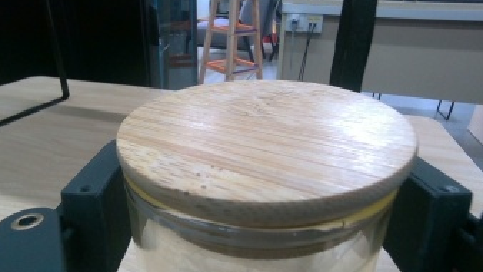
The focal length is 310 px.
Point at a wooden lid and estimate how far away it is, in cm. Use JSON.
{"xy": [263, 153], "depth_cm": 6.4}
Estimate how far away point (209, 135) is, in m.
0.072
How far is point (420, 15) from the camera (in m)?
1.293
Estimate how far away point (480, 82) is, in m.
1.331
